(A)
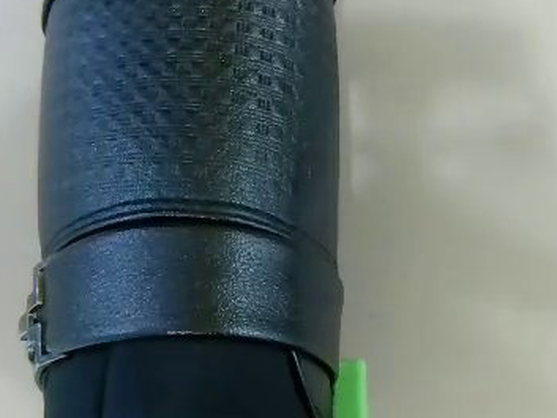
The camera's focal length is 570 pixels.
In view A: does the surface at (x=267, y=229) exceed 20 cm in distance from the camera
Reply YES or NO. NO
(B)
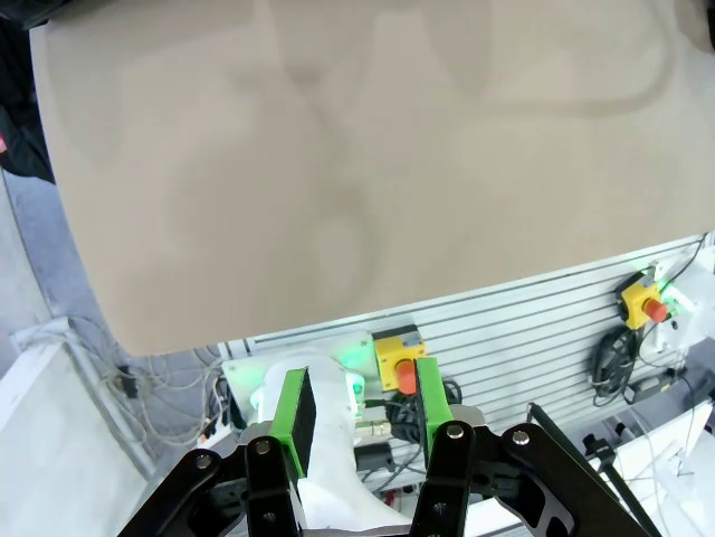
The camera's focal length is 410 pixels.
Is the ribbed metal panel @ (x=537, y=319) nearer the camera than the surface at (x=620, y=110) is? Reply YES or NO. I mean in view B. NO
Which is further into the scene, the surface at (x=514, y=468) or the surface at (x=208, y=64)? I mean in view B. the surface at (x=208, y=64)
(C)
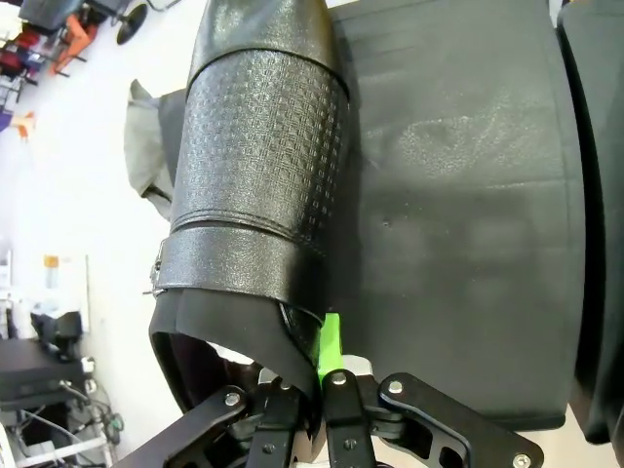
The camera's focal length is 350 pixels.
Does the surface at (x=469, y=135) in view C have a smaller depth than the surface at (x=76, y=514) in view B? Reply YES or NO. YES
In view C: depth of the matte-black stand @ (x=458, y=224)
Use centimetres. 16.3 cm
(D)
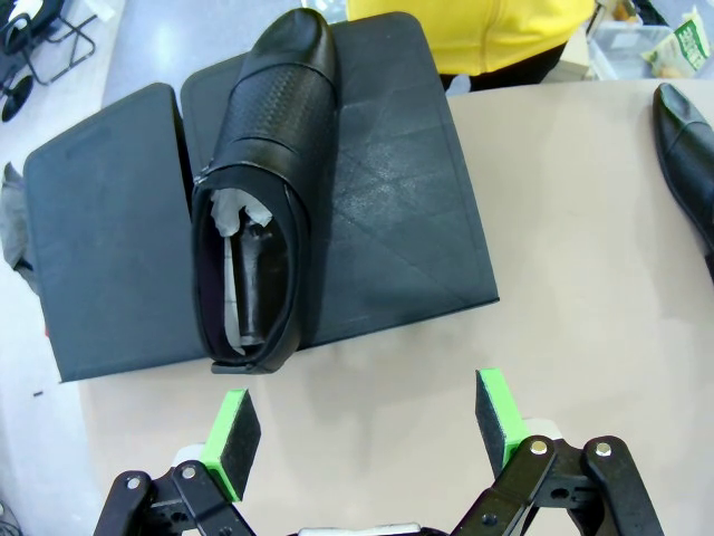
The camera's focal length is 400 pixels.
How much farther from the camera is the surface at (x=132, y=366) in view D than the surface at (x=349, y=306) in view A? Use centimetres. 13.5 cm
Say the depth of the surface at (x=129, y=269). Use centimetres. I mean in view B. 39.4 cm
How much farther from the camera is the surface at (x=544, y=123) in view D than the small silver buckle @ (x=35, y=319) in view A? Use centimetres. 27.1 cm
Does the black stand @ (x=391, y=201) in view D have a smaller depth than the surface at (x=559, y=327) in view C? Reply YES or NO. NO
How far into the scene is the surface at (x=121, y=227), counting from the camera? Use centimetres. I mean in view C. 184.3 cm
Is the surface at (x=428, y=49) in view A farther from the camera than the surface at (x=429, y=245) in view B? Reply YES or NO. NO
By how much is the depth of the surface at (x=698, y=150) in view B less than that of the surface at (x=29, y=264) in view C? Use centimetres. 208.7 cm
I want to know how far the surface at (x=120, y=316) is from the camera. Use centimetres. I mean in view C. 181.7 cm
